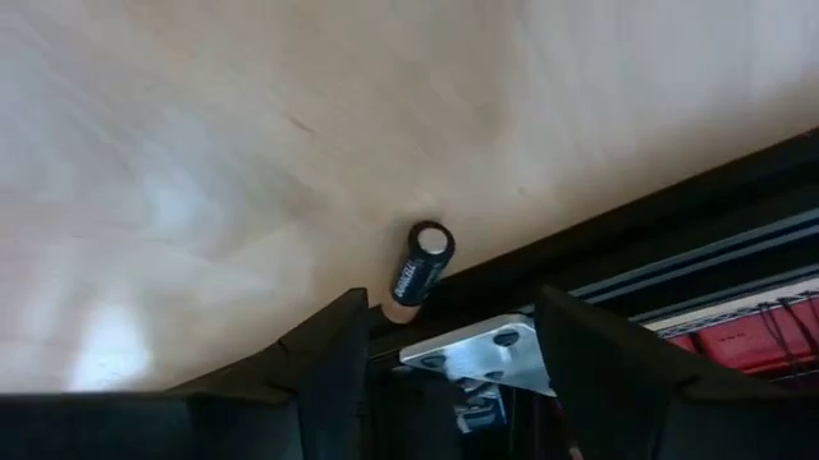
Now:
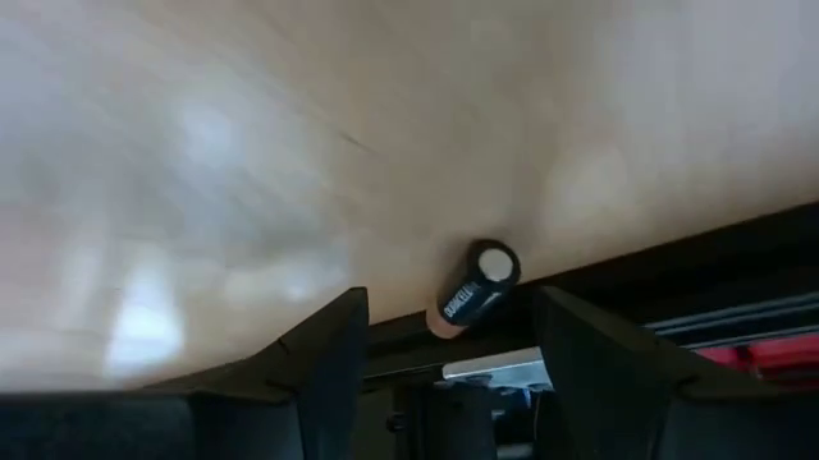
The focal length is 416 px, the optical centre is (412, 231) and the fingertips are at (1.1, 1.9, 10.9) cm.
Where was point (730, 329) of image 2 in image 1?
[661, 297]
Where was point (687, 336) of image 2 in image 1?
[624, 306]
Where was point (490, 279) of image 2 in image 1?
[429, 253]
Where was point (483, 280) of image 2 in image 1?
[423, 254]
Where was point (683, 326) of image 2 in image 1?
[608, 291]
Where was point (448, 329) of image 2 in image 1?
[402, 312]
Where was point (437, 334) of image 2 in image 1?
[392, 320]
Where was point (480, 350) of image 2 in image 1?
[433, 335]
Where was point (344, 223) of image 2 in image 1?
[299, 208]
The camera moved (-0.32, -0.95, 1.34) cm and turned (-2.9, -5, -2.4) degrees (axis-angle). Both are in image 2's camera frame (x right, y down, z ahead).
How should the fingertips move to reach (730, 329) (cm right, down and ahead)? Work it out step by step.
Match in image 1: (661, 297)
Lens distortion: small
With the camera's turn undone = (661, 297) rotated by (2.9, 5, 2.4) degrees = (708, 290)
Parallax in y = 290 - 329 = -39 px
Pixels from centre = 290 - 231 = 59 px
Depth = (focal length * move down - pixels from centre * move ahead) / parallax = (416 * (-0.95) - 59 * 1.34) / (-39) = (-395.2 - 79.06) / (-39) = -474.26 / (-39) = 12.2 cm
Right of the camera = (x - centre x) * depth / focal length = (730 - 412) * 12.2 / 416 = 9.3 cm
Down from the camera = (y - centre y) * depth / focal length = (329 - 231) * 12.2 / 416 = 2.9 cm
From the fingertips = (right, down, depth) - fingertips = (9.3, 2.9, 12.2) - (1.1, 1.9, 10.9) = (8.2, 1.0, 1.3) cm
Would closing now pinch that exact spot? no
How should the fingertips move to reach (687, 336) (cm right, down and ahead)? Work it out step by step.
Match in image 1: (624, 306)
Lens distortion: small
With the camera's turn undone = (624, 306) rotated by (2.9, 5, 2.4) degrees = (667, 298)
Parallax in y = 298 - 336 = -38 px
Pixels from centre = 298 - 231 = 67 px
Depth = (focal length * move down - pixels from centre * move ahead) / parallax = (416 * (-0.95) - 67 * 1.34) / (-38) = (-395.2 - 89.78) / (-38) = -484.98 / (-38) = 12.8 cm
Right of the camera ≈ 8.6 cm
Down from the camera ≈ 3.3 cm
From the fingertips = (right, down, depth) - fingertips = (8.6, 3.3, 12.8) - (1.1, 1.9, 10.9) = (7.5, 1.4, 1.9) cm
Would closing now pinch that exact spot? no
